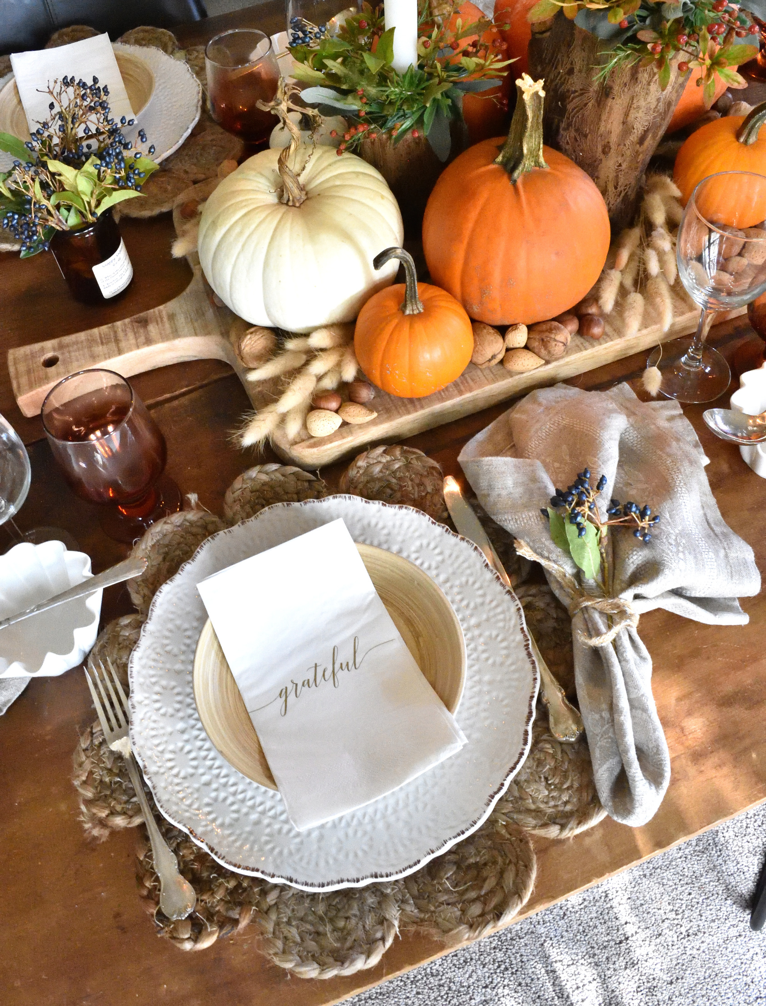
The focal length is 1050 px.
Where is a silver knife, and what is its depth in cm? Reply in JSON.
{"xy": [549, 684], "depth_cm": 75.2}
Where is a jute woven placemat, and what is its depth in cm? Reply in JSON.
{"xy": [351, 912], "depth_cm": 69.3}
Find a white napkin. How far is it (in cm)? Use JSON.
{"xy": [325, 677], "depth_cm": 73.6}
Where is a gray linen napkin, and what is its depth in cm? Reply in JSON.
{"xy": [639, 568], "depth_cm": 76.6}
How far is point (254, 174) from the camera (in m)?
0.916
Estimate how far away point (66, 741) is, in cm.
77.3
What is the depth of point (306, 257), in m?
0.876
